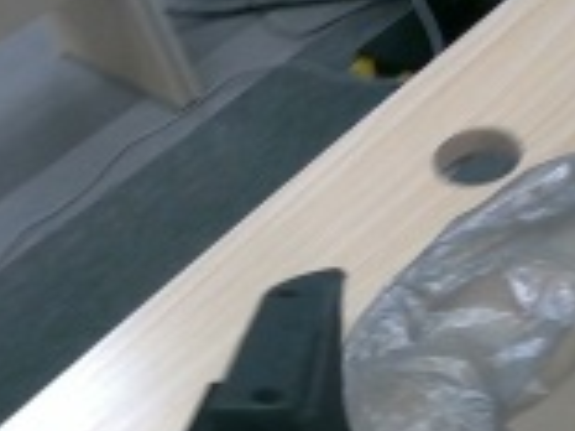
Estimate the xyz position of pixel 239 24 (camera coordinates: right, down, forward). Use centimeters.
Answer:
(-10.7, -46.1, 204.3)

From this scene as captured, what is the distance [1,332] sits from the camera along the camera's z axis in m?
1.468

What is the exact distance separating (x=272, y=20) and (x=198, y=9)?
0.795 ft

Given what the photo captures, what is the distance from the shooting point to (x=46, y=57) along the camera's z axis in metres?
2.191

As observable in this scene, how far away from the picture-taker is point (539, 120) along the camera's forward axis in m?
0.451

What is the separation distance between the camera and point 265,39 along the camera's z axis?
6.407 feet

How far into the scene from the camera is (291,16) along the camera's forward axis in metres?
1.994

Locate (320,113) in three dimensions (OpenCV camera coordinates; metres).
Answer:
(0.074, -0.206, 1.677)

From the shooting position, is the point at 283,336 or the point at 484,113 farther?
the point at 484,113

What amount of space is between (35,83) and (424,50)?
0.984 meters

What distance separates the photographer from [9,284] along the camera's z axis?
5.124 ft

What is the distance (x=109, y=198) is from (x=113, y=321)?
1.127ft

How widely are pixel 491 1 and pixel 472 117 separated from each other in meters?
1.243

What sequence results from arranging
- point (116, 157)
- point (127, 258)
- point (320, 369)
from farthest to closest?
point (116, 157)
point (127, 258)
point (320, 369)

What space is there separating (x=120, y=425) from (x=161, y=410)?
2.0 cm

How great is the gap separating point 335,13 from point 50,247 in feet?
2.779

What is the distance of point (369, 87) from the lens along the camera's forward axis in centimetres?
169.2

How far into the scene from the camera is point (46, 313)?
1.472 m

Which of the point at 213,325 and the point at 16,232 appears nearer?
the point at 213,325

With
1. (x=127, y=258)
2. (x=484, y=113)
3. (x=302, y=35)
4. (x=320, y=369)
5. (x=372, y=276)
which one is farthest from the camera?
(x=302, y=35)

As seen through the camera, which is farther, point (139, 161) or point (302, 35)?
point (302, 35)

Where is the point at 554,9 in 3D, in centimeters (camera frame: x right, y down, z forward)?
(17.9, -13.8, 53.0)

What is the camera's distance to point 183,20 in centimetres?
213.1
